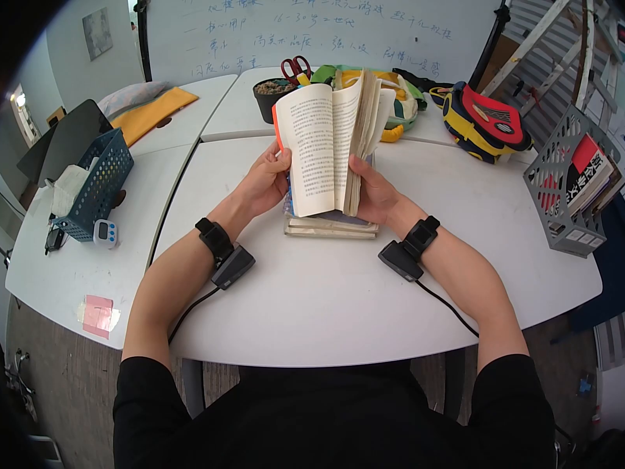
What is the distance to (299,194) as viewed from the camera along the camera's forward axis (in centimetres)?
35.8

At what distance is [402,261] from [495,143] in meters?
0.437

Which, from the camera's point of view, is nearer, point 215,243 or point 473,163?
point 215,243

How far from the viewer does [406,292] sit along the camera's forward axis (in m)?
0.346

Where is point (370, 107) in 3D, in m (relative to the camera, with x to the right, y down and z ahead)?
(0.074, -0.172, 0.285)

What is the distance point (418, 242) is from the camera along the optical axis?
1.065ft

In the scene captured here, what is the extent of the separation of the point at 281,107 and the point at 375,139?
168mm

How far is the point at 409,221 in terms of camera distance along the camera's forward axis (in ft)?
1.098

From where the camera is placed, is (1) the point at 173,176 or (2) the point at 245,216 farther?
(1) the point at 173,176

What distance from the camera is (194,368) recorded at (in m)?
0.368

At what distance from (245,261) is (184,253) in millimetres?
94

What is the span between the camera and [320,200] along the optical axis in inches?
13.72

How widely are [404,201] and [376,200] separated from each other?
44 mm

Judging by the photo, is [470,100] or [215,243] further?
[470,100]

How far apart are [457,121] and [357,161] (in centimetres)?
43.6

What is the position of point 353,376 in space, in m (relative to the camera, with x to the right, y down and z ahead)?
(0.054, 0.203, 0.296)

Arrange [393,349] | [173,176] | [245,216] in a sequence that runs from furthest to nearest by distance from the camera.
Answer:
[173,176], [245,216], [393,349]

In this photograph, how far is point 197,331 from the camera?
31.3 cm

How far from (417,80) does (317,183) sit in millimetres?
852

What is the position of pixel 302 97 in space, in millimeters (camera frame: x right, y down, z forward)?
(-20, -218, 337)

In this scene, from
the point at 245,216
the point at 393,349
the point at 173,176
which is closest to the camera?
the point at 393,349

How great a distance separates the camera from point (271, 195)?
0.384 metres

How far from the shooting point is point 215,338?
0.307 meters
